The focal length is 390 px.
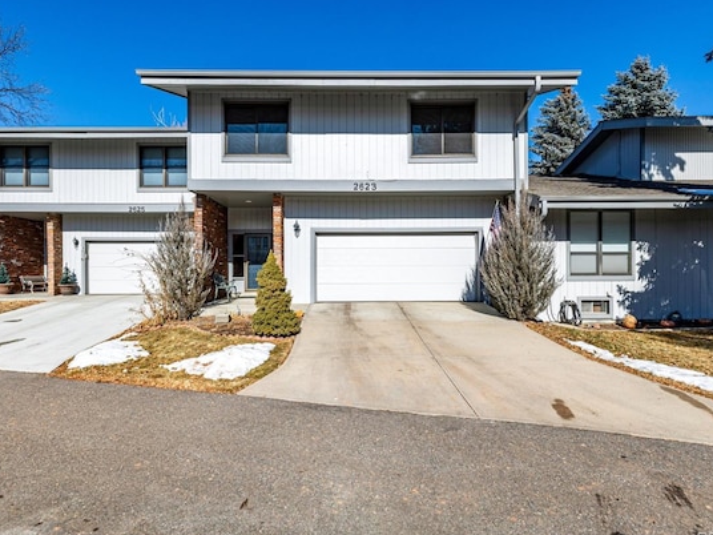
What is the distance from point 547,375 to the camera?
17.1ft

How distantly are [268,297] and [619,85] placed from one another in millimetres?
29886

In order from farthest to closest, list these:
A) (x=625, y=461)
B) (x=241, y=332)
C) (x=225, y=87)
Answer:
(x=225, y=87)
(x=241, y=332)
(x=625, y=461)

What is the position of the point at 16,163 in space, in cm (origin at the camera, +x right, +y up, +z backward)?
(-1119, 344, -1291)

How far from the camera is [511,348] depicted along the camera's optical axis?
21.4 feet

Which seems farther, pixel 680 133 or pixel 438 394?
pixel 680 133

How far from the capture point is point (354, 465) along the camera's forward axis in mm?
3110

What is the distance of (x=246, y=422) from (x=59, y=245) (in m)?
12.9

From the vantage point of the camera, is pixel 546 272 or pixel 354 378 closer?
pixel 354 378

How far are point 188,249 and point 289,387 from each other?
5.29m

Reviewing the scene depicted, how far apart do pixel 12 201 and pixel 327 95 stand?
1100 cm

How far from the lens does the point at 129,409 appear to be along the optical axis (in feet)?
14.1

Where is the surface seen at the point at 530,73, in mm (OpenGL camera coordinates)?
(4178, 4663, -9398)

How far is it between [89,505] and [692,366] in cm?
729

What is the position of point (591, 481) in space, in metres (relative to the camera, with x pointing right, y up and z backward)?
(1.72, -1.56, -2.87)

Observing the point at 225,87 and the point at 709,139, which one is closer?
the point at 225,87

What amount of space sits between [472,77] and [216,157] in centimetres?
676

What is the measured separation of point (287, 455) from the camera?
128 inches

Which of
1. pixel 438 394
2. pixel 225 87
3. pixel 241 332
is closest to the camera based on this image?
pixel 438 394

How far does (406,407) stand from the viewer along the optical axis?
14.0 feet

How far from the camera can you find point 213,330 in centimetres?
762

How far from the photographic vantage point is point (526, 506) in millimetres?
2592

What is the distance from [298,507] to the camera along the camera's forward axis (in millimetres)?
2599
